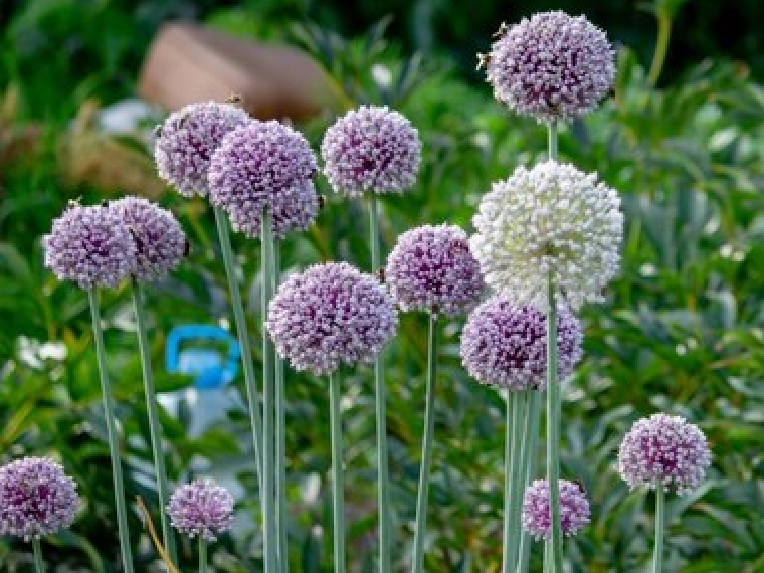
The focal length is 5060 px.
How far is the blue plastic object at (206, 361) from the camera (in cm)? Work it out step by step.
Edge pixels: (164, 356), (239, 356)
Physical span ≈ 5.4 cm
Apparent span = 239 - 164 = 75 px
Depth = focal length · physical span / apparent span = 5060 · 5.4 / 75 = 364.3 cm
